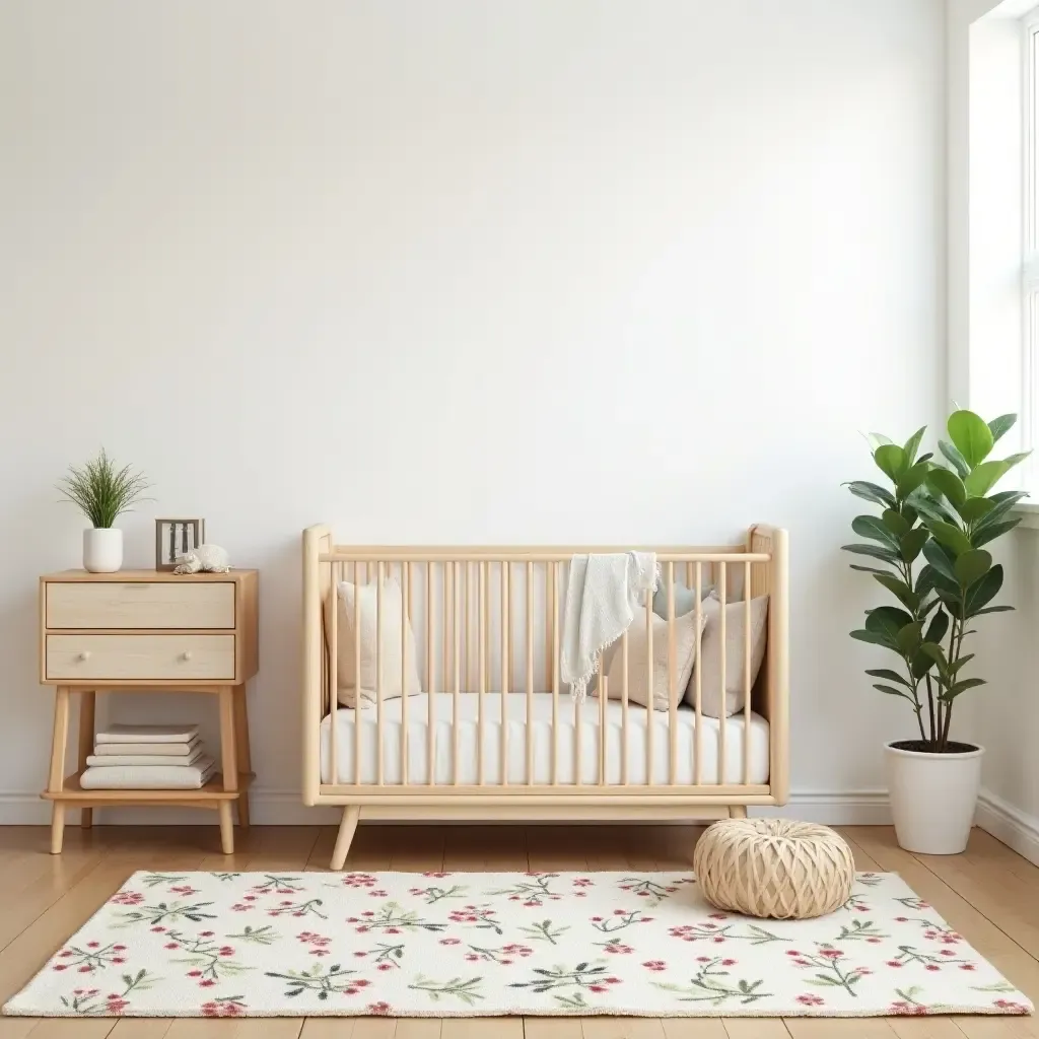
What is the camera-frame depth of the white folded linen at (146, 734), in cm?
324.6
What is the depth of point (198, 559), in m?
3.246
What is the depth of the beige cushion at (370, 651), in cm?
321.5
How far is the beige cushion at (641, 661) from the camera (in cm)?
316.2
